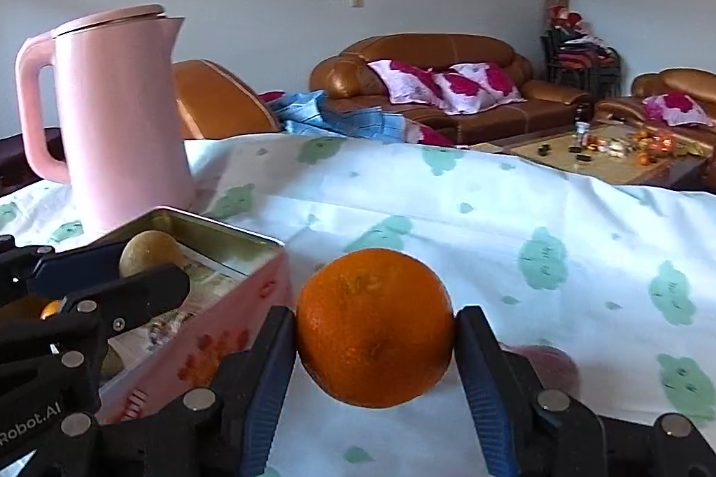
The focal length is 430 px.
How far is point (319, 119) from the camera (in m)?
1.442
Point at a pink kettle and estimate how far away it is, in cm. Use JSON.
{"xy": [124, 164], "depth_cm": 36.5}
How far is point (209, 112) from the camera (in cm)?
128.6
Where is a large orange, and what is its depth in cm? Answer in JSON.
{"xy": [373, 312], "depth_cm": 10.5}
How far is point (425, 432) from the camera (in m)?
0.203
